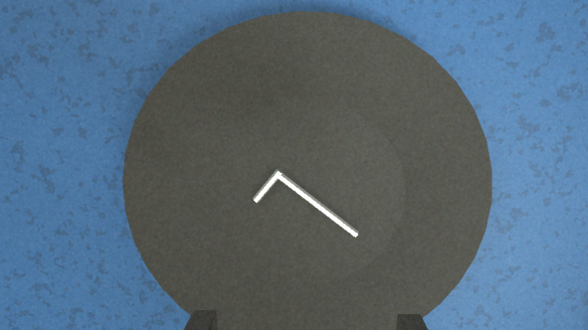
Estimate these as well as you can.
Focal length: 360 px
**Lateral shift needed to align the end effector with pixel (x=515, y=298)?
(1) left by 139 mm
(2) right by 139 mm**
(2)

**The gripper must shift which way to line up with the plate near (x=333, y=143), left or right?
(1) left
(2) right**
(2)

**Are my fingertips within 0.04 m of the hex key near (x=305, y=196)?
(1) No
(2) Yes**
(1)

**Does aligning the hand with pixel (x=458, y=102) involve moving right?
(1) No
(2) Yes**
(2)

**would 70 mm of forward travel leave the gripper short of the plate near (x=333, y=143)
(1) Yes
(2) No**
(1)

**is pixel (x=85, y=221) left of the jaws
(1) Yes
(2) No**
(1)

